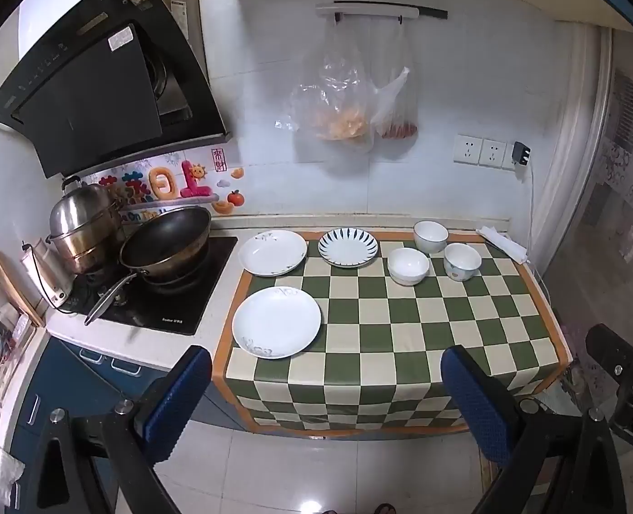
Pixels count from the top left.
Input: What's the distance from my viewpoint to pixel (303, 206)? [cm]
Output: Around 89.5 cm.
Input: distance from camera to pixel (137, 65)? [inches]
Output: Around 16.0 in.
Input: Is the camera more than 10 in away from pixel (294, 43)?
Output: Yep.
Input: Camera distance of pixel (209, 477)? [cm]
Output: Around 89.0 cm.
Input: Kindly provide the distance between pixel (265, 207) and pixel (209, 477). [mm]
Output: Around 1184 mm.
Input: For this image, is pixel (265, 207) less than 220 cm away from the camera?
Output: Yep.
